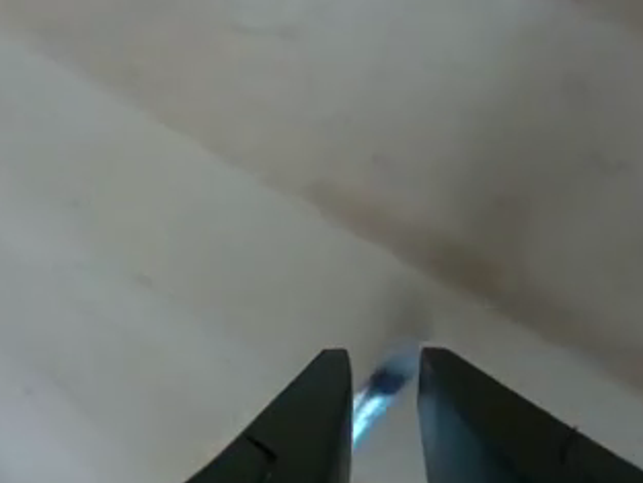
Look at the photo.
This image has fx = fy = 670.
Is the spot at (29, 315) nearer to the camera than the spot at (430, 101), or the other way round? Tell me briefly.
Answer: The spot at (430, 101) sits closer.
Tell me how far into the scene the spot at (148, 214) sits, measured from the camera. Tell me briefly.
Answer: Looks like 4.9 inches.
What's the depth of the spot at (126, 331) in this frame? Tell me briefly.
Answer: The spot at (126, 331) sits about 5.2 inches away.
The spot at (516, 103) further away than the spot at (97, 179)? True or false?
Answer: false
How far off is the spot at (200, 5) from whoever took this picture? Tell me briefly.
Answer: It's roughly 4.4 inches from the lens.
Based on this photo, what's the distance between the spot at (29, 315) and the spot at (516, 103)? Tell me briefly.
Answer: My estimate is 4.2 inches.
